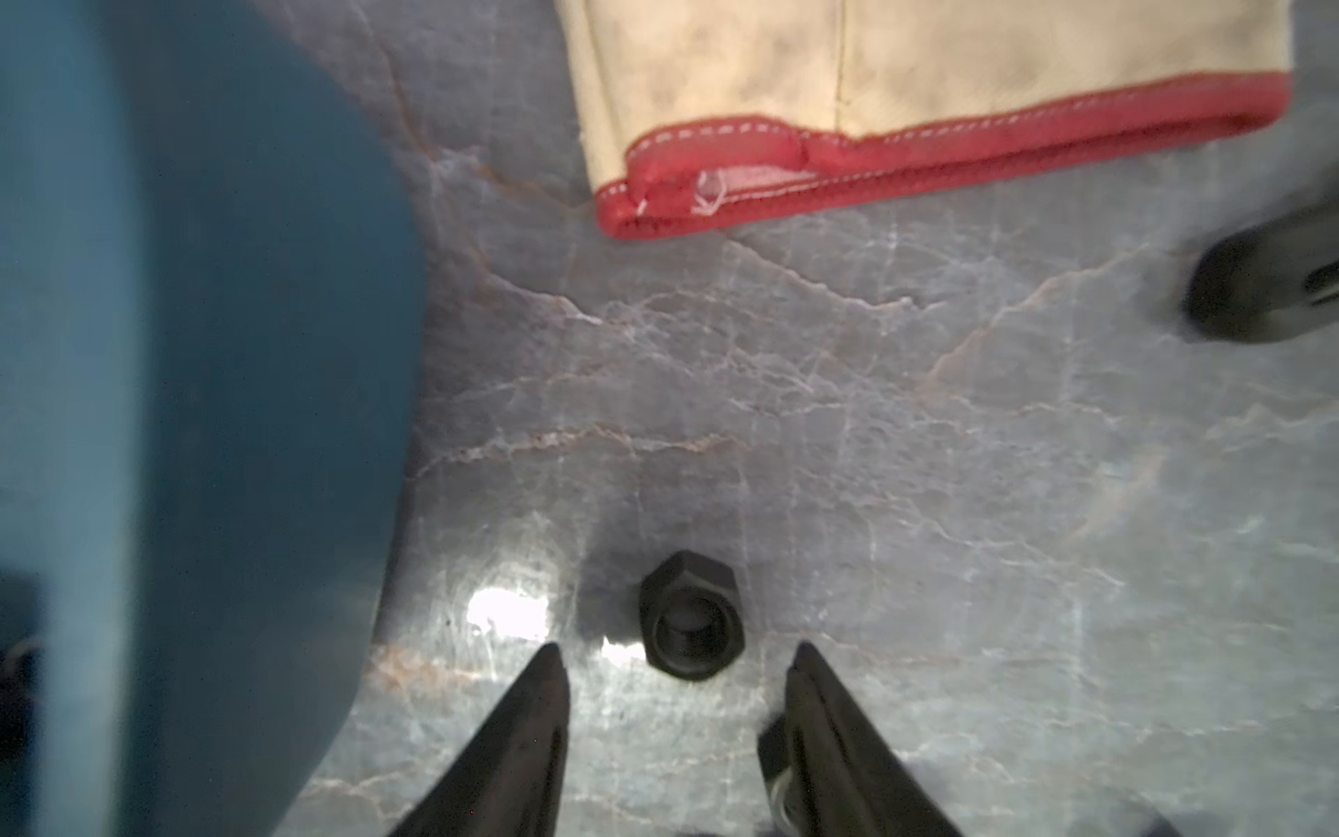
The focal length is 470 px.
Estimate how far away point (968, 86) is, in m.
0.078
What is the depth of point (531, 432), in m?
0.096
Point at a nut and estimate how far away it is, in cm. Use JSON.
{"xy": [690, 591], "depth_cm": 9.0}
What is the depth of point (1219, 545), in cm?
10.5
